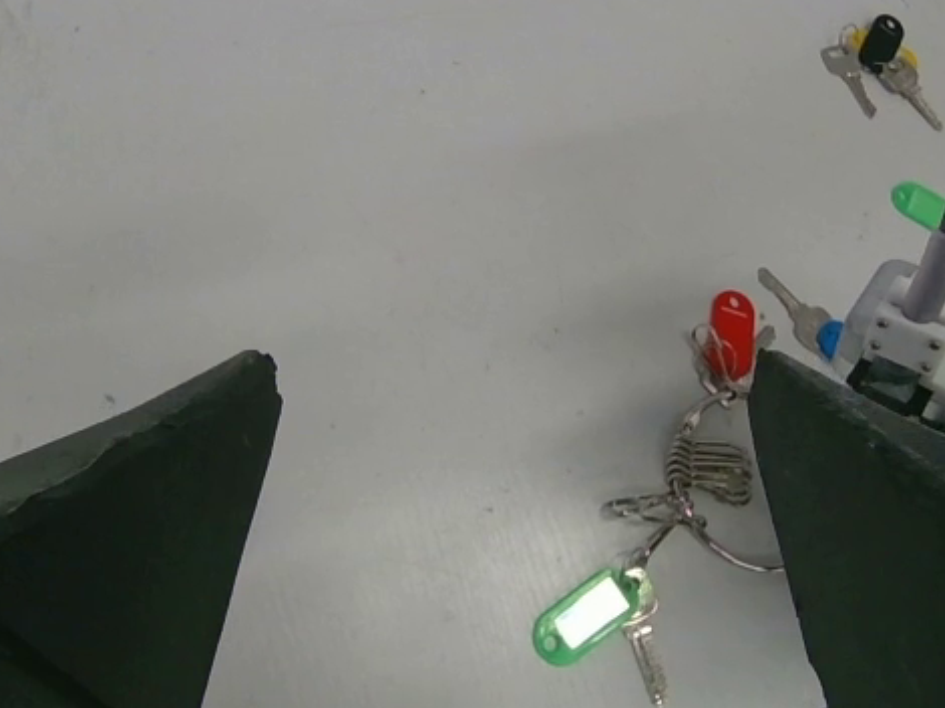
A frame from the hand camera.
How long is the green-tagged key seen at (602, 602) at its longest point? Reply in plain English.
The length of the green-tagged key seen at (602, 602) is about 49 millimeters.

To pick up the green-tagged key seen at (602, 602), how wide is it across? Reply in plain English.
For the green-tagged key seen at (602, 602), the width is 23 millimeters.

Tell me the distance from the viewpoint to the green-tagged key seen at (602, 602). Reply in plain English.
From where the picture was taken, the green-tagged key seen at (602, 602) is about 326 millimeters away.

